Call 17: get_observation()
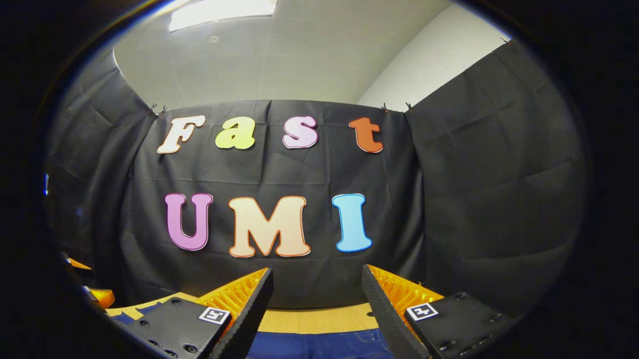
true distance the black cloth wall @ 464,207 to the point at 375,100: 1234 mm.
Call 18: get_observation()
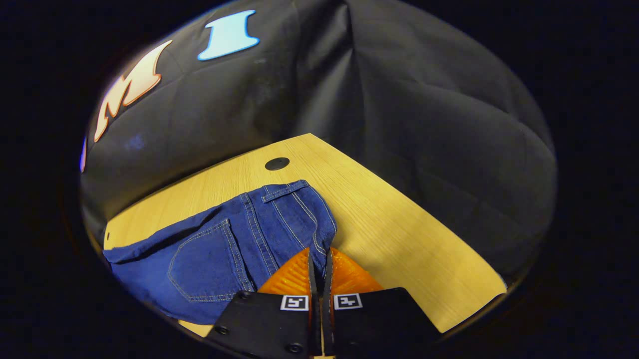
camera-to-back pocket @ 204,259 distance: 140 mm.
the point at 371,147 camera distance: 586 mm.
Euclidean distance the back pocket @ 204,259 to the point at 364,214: 221 mm.
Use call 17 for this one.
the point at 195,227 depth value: 654 mm.
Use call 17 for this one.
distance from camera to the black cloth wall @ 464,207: 637 mm.
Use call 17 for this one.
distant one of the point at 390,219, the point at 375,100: The point at 375,100.
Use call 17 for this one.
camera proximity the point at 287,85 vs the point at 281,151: The point at 281,151.
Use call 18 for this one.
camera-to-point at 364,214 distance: 195 mm.
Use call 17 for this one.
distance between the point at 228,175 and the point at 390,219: 781 mm.
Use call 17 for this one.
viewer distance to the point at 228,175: 737 mm.
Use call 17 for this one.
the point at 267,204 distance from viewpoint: 733 mm.
